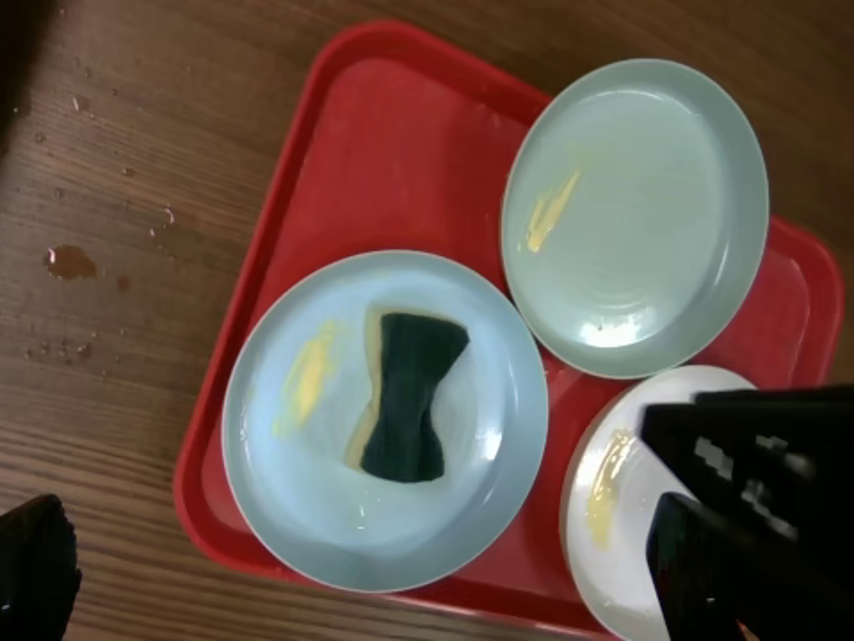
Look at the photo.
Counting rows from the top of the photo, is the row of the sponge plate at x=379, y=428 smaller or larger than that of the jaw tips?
smaller
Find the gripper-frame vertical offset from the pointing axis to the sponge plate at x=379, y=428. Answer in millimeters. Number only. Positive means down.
124
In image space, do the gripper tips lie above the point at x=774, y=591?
yes
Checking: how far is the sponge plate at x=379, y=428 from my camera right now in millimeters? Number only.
324
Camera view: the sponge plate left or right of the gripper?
right
